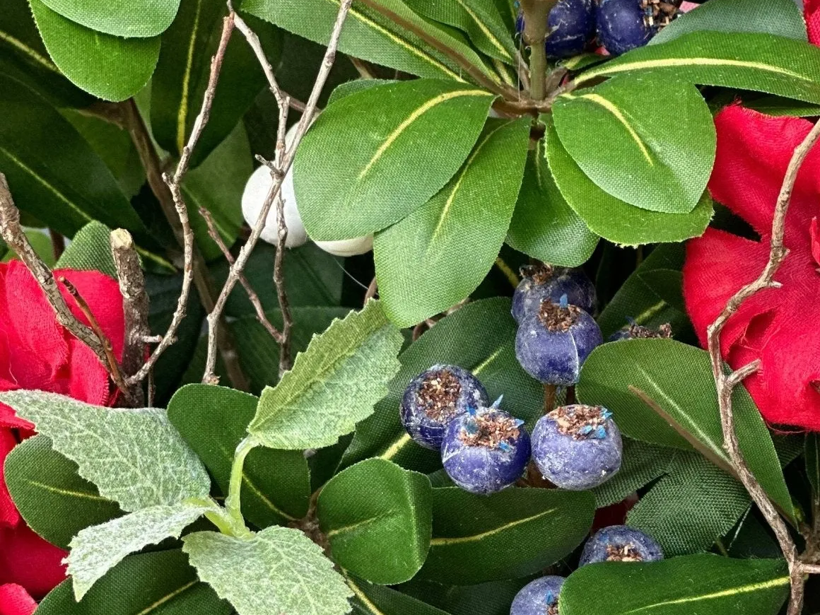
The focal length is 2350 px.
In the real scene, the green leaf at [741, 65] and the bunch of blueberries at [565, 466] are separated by 2.6 in, point to point.
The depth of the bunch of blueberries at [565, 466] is 14.3 in.
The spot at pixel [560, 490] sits 14.8 in from the camera.
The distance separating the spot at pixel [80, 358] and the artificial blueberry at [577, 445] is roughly 3.1 in.
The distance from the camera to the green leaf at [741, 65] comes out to 14.2 in.
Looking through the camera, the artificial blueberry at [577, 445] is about 14.2 in away.
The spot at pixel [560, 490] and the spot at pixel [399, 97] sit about 2.6 in from each other.
